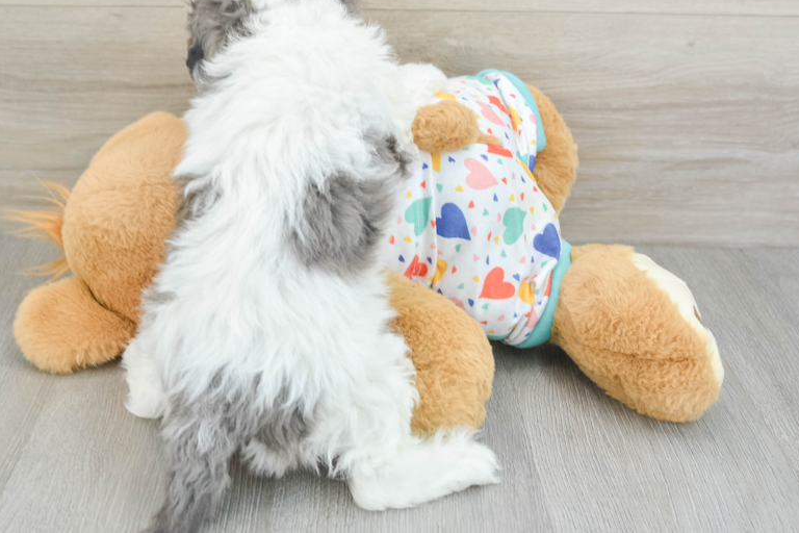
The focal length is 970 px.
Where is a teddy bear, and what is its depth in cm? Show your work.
Location: (422, 284)
Endpoints: (11, 217), (688, 289)
Apparent size = √((688 − 11)² + (289 − 217)²) = 681 px
Physical size ≈ 37.0 cm
Distance = focal length × physical size ÷ apparent size = 970 × 37.0 ÷ 681 = 52.7 cm
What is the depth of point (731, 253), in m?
0.661
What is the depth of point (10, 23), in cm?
62.2
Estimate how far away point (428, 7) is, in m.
0.597
